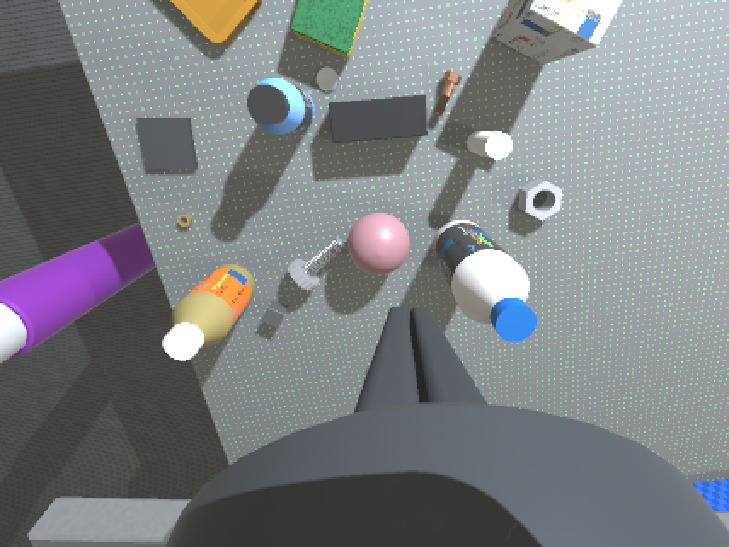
- What is the separation between the fingertips and the bottle at (280, 106) in centimetres?
- 23.3 cm
- How far do I shift left or right to line up with the bolt at (447, 91) in centimetres?
- right 5.7 cm
- Tell me how much farther the gripper must advance to line up with the ball. In centimetres, please.
- 23.4 cm
- Operator here: in the gripper camera, should I jog up or down to aim at the box at (378, 118)?
- up
- where's the coin from the tool tip, lateral vertical and depth
In centimetres, please.
- left 6.3 cm, up 6.8 cm, forward 31.2 cm
- To line the hand up with the cylinder, how far left or right, and how far up or down in centimetres?
- right 8.9 cm, up 1.5 cm
- Is the bottle at (484, 280) or the bolt at (307, 270) nearer my end effector?
- the bottle
- How far does the hand have to reach forward to get level with the cylinder in centimetres?
- 24.5 cm
